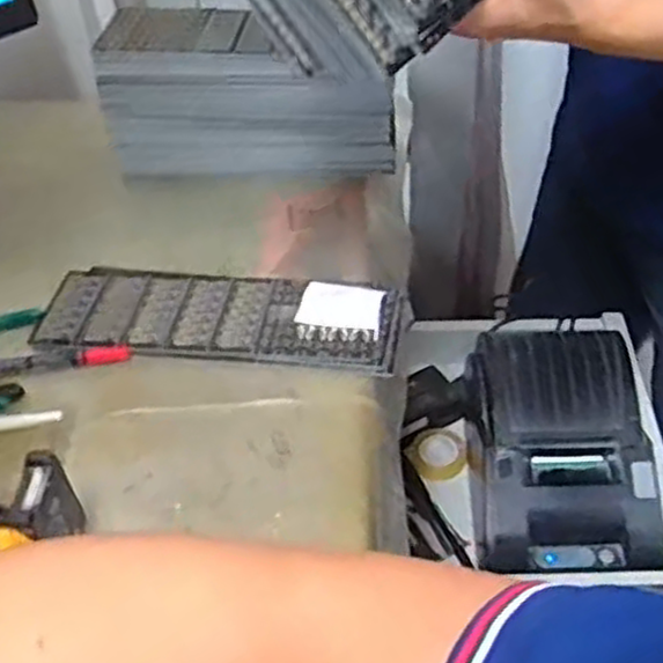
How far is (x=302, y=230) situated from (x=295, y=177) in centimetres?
5.9

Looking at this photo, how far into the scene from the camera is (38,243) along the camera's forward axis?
27.39 inches

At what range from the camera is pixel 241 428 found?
1.775 ft

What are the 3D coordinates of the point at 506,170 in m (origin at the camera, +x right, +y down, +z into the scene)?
(0.248, -0.228, 1.220)

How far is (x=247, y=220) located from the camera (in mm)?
703

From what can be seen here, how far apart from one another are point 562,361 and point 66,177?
16.98 inches

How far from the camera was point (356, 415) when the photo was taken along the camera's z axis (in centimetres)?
54.6

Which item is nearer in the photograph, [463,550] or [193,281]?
[193,281]

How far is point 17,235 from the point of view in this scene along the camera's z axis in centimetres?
69.8

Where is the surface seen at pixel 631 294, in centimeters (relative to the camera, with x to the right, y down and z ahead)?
(27.8, -3.4, 78.6)

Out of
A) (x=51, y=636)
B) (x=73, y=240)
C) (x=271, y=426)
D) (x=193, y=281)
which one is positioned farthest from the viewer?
(x=73, y=240)

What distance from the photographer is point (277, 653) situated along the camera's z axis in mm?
270

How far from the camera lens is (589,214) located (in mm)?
780

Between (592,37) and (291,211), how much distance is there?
298 millimetres

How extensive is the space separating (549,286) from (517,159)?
1.297 ft

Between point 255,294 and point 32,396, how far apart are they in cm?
15.6

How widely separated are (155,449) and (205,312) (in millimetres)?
111

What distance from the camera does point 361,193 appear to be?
704mm

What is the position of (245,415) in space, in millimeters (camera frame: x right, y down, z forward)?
(-52, 52, 547)

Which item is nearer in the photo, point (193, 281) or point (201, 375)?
point (201, 375)

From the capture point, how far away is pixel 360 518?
1.607ft

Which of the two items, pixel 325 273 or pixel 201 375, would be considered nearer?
pixel 201 375

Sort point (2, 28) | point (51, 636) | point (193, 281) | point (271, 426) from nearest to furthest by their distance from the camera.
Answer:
point (51, 636) → point (271, 426) → point (193, 281) → point (2, 28)
